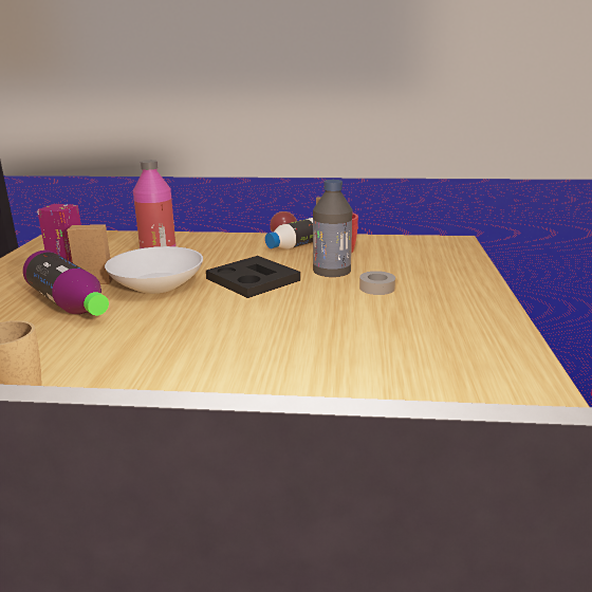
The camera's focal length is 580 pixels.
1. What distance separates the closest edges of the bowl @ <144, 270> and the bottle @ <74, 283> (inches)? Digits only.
1
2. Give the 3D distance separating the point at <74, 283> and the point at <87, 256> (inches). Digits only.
5
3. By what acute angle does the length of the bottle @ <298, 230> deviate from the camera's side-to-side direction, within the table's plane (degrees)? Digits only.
41
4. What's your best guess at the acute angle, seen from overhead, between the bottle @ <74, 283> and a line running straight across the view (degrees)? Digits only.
47
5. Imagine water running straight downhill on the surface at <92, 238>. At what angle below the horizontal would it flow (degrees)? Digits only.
90
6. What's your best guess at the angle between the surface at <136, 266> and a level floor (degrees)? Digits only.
41
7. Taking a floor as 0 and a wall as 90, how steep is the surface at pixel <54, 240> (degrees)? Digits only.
90
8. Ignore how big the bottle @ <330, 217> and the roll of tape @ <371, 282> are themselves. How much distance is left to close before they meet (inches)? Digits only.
2
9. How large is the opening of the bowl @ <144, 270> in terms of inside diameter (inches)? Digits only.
6
